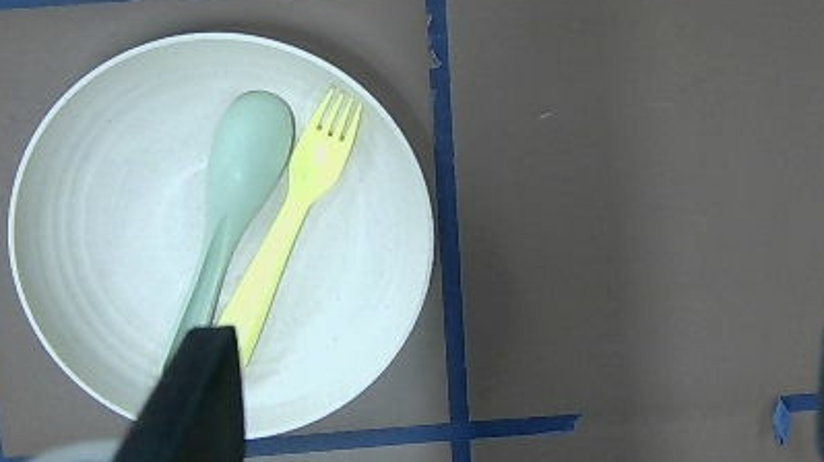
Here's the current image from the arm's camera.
the plate located at (112, 192) lateral side relative to the gripper ... Left.
the plate located at (112, 192) offset from fingertips along pointing direction ... 30.2 centimetres.
